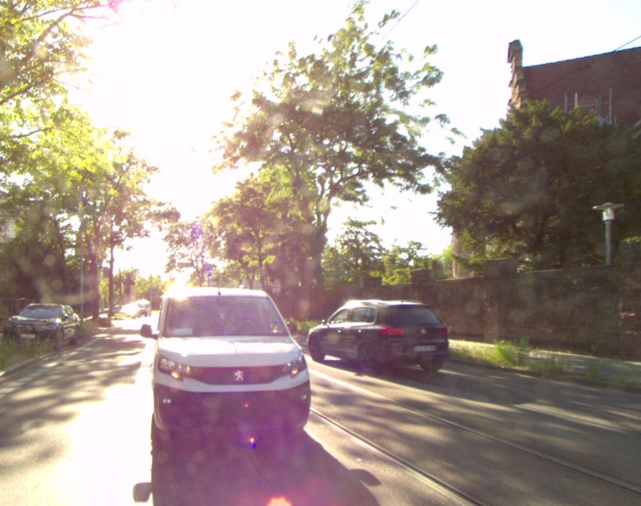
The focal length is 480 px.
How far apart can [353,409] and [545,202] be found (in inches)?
597

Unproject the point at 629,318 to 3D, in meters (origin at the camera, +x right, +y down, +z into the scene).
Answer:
(6.88, 1.62, 12.83)

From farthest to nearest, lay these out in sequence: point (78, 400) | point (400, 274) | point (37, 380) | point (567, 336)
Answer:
point (400, 274)
point (567, 336)
point (37, 380)
point (78, 400)

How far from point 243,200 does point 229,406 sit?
91.3 feet

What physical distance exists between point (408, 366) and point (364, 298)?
54.8ft

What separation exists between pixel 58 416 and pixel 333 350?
705 centimetres

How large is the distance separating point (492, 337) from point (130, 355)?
39.1ft

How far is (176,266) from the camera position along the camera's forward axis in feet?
244

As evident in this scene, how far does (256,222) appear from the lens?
32855 mm

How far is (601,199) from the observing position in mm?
18922

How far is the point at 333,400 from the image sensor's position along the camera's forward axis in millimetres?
8280

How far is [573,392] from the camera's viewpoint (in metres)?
9.97

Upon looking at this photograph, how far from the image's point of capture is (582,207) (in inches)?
770

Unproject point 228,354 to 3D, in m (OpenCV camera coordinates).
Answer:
(-1.10, 1.17, 5.38)

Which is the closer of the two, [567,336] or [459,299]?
[567,336]

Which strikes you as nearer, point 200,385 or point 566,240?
point 200,385

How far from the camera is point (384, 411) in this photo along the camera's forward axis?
7621 mm

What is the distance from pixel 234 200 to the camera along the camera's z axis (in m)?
32.2

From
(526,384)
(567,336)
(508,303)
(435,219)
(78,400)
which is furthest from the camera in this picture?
(435,219)

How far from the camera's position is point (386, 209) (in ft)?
88.4

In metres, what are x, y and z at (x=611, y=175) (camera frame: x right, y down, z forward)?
(9.18, -2.40, 18.77)

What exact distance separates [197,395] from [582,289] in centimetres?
1236

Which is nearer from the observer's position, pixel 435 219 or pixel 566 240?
pixel 566 240
